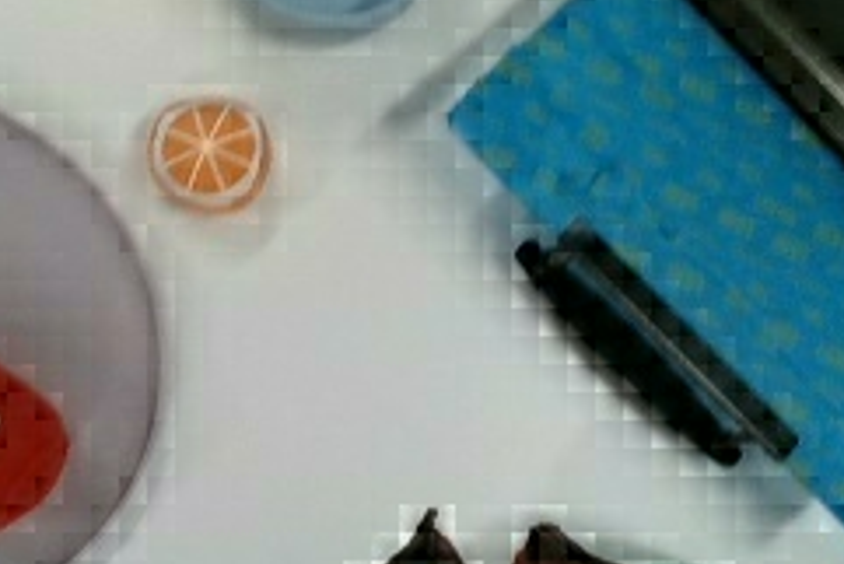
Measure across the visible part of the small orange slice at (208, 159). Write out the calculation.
Physical size: about 5.3 cm
Edge pixels: (208, 99), (208, 211)
Size in pixels = 211 - 99 = 112 px
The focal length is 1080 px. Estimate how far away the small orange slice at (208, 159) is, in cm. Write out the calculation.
Depth = focal length * physical size / size in pixels = 1080 * 5.3 / 112 = 51.1 cm
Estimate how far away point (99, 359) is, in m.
0.523
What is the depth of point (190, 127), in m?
0.525
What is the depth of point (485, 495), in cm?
53.4
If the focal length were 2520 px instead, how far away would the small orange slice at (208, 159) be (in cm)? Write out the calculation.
Depth = focal length * physical size / size in pixels = 2520 * 5.3 / 112 = 119.2 cm
